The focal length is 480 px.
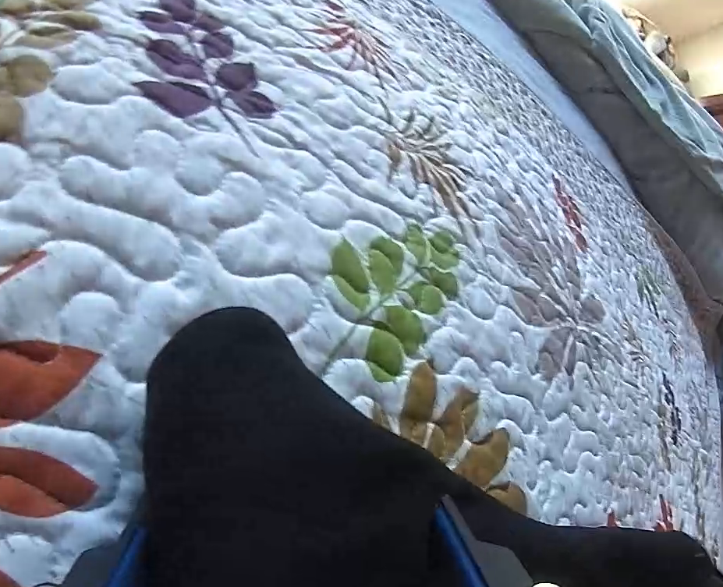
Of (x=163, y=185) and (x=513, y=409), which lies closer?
(x=163, y=185)

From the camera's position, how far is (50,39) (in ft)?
0.42

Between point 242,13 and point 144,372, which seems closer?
point 144,372

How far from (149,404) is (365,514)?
2.44 inches

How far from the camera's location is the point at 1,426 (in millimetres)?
83

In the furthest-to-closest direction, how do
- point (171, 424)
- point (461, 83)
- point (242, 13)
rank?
point (461, 83) → point (242, 13) → point (171, 424)

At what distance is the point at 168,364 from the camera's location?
0.373 feet

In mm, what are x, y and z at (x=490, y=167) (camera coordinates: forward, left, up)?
(332, -94, 92)

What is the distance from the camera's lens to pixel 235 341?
123mm

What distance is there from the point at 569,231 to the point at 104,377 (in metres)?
0.42

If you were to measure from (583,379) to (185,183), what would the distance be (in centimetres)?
29.0

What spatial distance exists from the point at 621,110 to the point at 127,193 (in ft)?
2.93

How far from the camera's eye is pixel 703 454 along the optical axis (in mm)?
599

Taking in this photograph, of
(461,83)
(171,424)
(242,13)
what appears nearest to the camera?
(171,424)

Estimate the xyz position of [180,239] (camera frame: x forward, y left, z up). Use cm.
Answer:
(13.8, 5.4, 1.8)

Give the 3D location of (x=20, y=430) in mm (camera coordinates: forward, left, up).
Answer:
(86, 77, -29)

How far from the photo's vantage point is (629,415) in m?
0.36

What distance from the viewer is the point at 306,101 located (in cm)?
21.5

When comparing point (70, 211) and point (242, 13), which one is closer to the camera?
point (70, 211)

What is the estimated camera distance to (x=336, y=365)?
0.17 metres

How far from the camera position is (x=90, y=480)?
93 millimetres

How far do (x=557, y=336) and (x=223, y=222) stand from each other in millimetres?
234

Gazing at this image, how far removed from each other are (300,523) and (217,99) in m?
0.16
